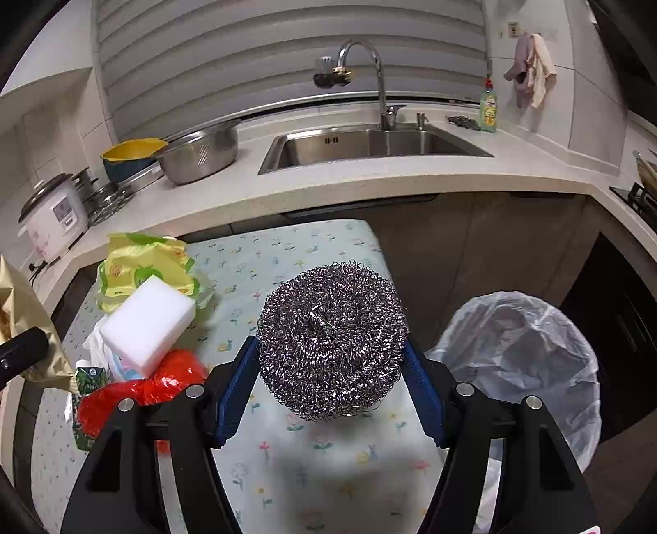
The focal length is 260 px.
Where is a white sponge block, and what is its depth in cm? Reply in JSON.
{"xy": [146, 321], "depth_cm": 20.3}
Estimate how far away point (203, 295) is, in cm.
29.2
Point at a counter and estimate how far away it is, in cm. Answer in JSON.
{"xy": [329, 180], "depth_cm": 41.8}
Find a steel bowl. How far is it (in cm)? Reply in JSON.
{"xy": [201, 153], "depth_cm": 51.2}
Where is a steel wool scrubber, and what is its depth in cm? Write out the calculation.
Pixel: (331, 341)
Edge pixels: (259, 356), (407, 326)
Size in the image = √((407 − 259)² + (356 − 326)²) = 151 px
Physical size ≈ 6.7 cm
Depth = focal length × physical size ÷ size in the image = 260 × 6.7 ÷ 151 = 11.5 cm
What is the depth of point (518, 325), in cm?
27.5
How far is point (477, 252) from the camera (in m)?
0.567
